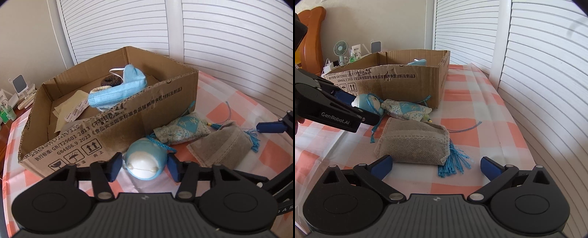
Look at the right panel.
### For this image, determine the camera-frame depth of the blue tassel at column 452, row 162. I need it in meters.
The camera sees the blue tassel at column 452, row 162 at a depth of 0.147 m.

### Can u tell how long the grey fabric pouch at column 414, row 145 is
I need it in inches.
End to end, the grey fabric pouch at column 414, row 145 spans about 3.3 in.

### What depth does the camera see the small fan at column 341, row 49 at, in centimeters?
The camera sees the small fan at column 341, row 49 at a depth of 60.5 cm.

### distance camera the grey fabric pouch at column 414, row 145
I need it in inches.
The camera is separated from the grey fabric pouch at column 414, row 145 by 5.8 in.

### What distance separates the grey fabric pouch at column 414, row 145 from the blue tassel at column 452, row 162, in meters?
The Euclidean distance from the grey fabric pouch at column 414, row 145 to the blue tassel at column 452, row 162 measures 0.047 m.

